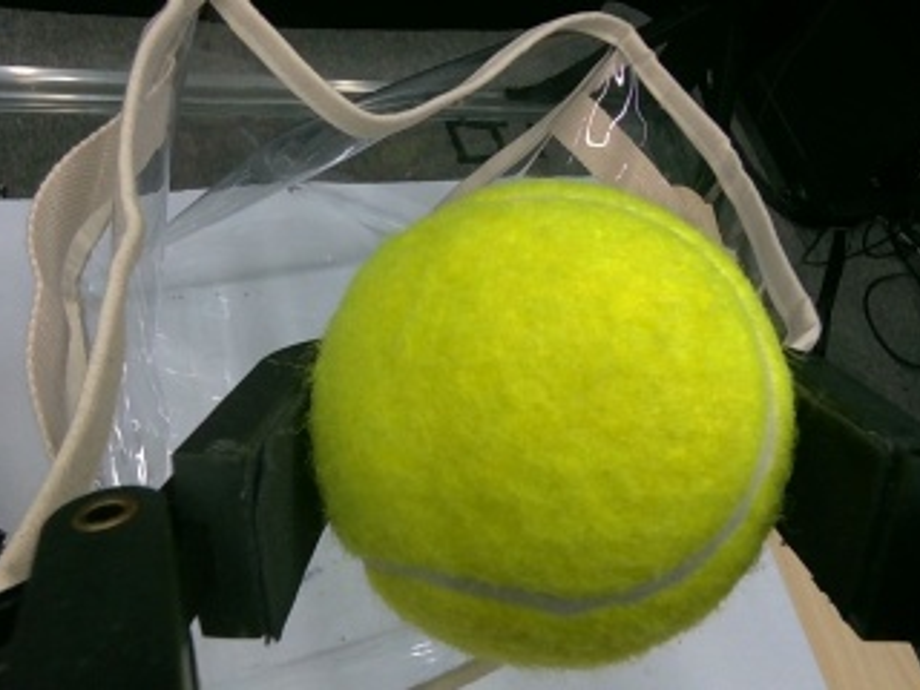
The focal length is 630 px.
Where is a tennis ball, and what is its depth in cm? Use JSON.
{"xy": [550, 418], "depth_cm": 6.8}
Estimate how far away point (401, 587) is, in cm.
7.5
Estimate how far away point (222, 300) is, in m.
0.350
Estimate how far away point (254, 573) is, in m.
0.068
